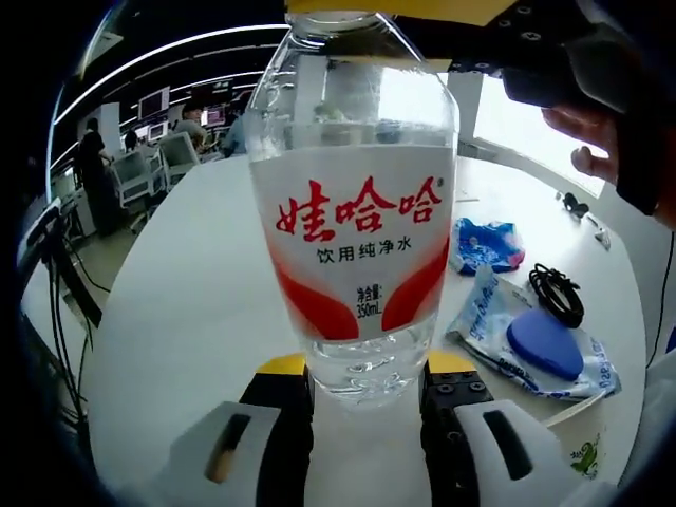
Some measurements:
<question>Say the depth of the white tabletop at pixel 180,307. (in cm) No need to be exact.</question>
<answer>Approximately 16 centimeters.</answer>
<question>depth check: the surface at 264,259 vs the crinkly blue packet at pixel 484,245, which is farther</question>
<answer>My answer is the crinkly blue packet at pixel 484,245.</answer>
<question>Check whether the distance from the camera to the surface at 470,206 is below 90 centimeters.</question>
<answer>yes</answer>
<question>Distance, the crinkly blue packet at pixel 484,245 to the white tabletop at pixel 180,307 (cm)? No need to be exact.</question>
<answer>I'd say 38 centimeters.</answer>
<question>Which is the closer of the two, the surface at 179,192 or the surface at 205,113?</question>
<answer>The nearer one is the surface at 179,192.</answer>
<question>Of the surface at 194,310 and the surface at 391,409, which sits deeper in the scene?</question>
<answer>The surface at 194,310 is the farther one.</answer>
<question>Depth of the surface at 362,391 from the viewer (cm)? No need to be exact.</question>
<answer>I'd estimate 9 centimeters.</answer>
<question>Let me check the distance from the surface at 391,409 to the surface at 362,391. (in cm) No need to be exact.</question>
<answer>Just about 6 centimeters.</answer>
